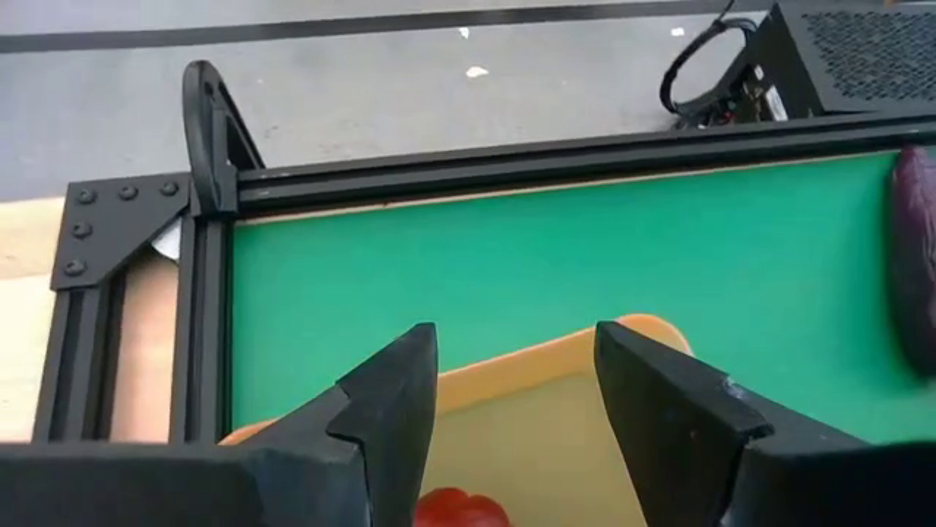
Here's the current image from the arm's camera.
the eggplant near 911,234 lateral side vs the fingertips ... Right.
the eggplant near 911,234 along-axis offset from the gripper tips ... 6.7 in.
